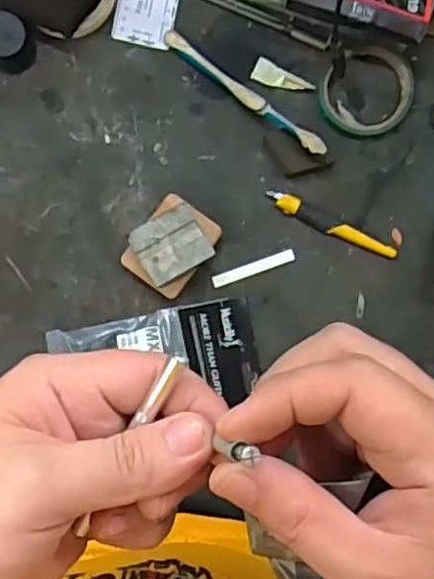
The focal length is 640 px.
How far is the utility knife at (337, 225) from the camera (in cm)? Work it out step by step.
Opposite edges: (265, 192), (395, 257)
Actual span across the view ≈ 13.7 cm
Span in pixels = sqrt((395 - 265)^2 + (257 - 192)^2) = 145 px
Depth = focal length * actual span / span in pixels = 640 * 13.7 / 145 = 60.5 cm
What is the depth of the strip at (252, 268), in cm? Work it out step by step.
Opposite edges: (212, 284), (294, 254)
Actual span across the view ≈ 8.2 cm
Span in pixels = sqrt((294 - 212)^2 + (284 - 254)^2) = 87 px
Depth = focal length * actual span / span in pixels = 640 * 8.2 / 87 = 60.3 cm
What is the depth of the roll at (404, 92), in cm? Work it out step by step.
Opposite edges: (317, 92), (414, 92)
Actual span across the view ≈ 9.2 cm
Span in pixels = 414 - 317 = 97 px
Depth = focal length * actual span / span in pixels = 640 * 9.2 / 97 = 60.7 cm
